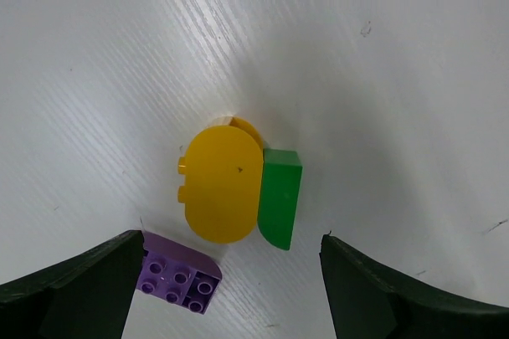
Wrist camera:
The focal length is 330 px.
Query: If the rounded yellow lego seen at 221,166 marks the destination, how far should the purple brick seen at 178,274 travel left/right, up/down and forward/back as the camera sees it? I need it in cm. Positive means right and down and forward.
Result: [2.8, -6.1, -3.6]
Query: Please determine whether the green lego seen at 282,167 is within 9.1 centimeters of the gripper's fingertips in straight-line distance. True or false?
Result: true
